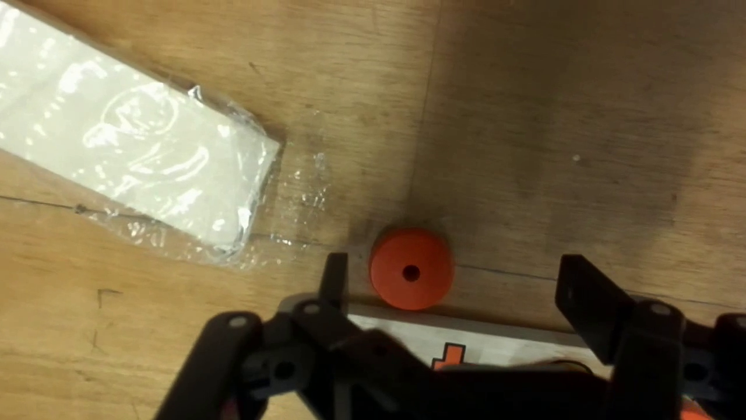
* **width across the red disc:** 3.6 cm
